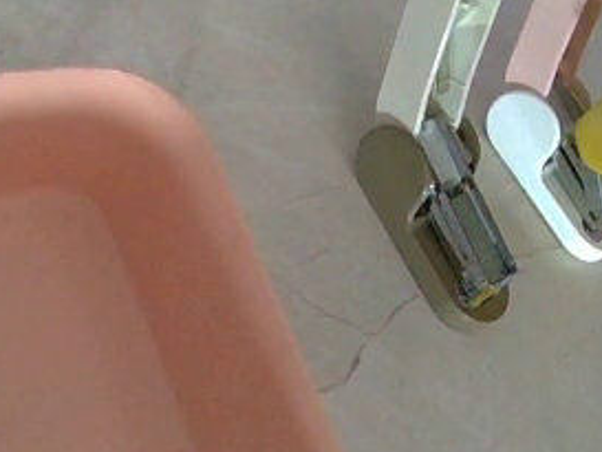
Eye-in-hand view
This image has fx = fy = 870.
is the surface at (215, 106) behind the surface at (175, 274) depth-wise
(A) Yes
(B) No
A
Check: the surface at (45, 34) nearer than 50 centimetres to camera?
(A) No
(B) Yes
B
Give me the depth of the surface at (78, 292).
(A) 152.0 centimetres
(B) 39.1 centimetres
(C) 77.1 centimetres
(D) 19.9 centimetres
D
